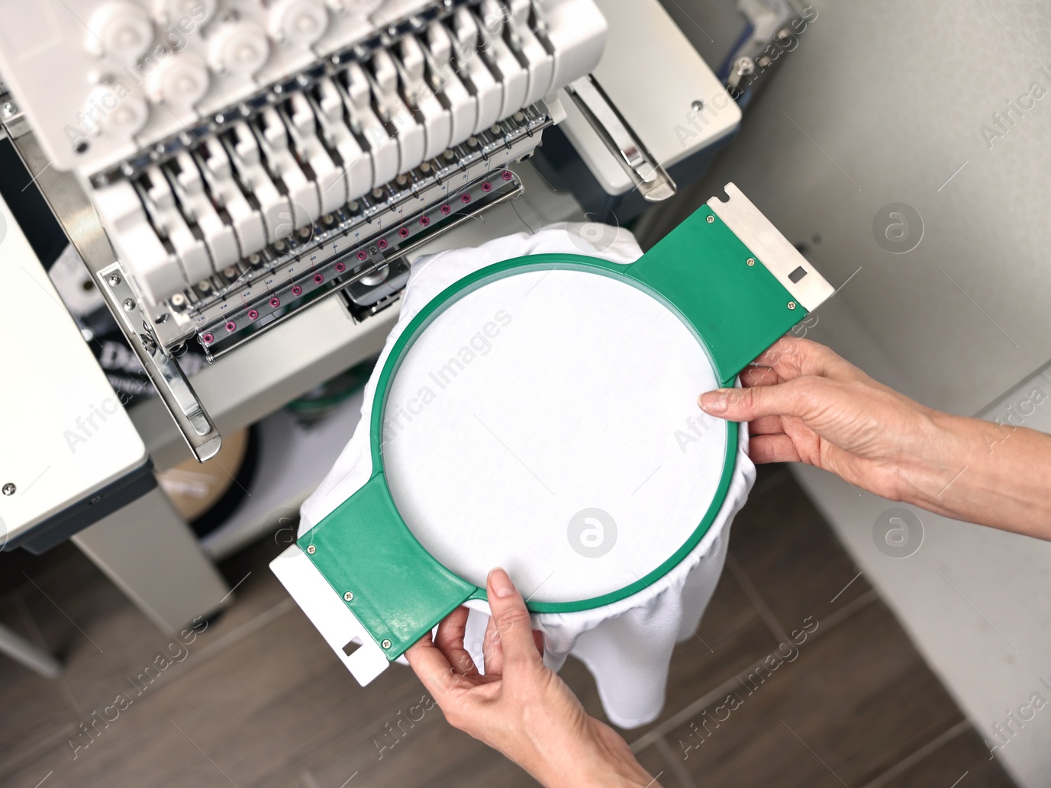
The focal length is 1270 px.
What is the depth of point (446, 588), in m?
0.750
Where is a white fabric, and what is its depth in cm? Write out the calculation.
Pixel: (558, 452)
Opposite edges: (459, 251), (660, 705)
Span in the image = √((660 - 459)² + (705 - 251)²) = 497 px
Actual span ≈ 30.6 cm
Distance from the camera = focal length · actual span / span in the image = 1270 · 30.6 / 497 = 78.2 cm
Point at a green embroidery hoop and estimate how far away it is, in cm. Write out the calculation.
Pixel: (672, 277)
Opposite edges: (311, 614), (780, 238)
Span in the image = √((780 - 311)² + (614 - 238)²) = 601 px
Actual span ≈ 36.9 cm
Distance from the camera = focal length · actual span / span in the image = 1270 · 36.9 / 601 = 78.0 cm
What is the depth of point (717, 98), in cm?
89.4
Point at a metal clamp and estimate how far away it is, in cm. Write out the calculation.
Pixel: (621, 140)
Opposite edges: (575, 80), (665, 199)
Span in the image = √((665 - 575)² + (199 - 80)²) = 149 px
Actual span ≈ 10.1 cm
Distance from the camera = focal length · actual span / span in the image = 1270 · 10.1 / 149 = 86.1 cm
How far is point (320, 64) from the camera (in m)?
0.693
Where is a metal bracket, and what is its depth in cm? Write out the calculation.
Pixel: (114, 287)
Opposite edges: (8, 102), (214, 456)
Span in the image = √((214 - 8)² + (456 - 102)²) = 410 px
Actual span ≈ 26.0 cm
Distance from the camera = focal length · actual span / span in the image = 1270 · 26.0 / 410 = 80.5 cm
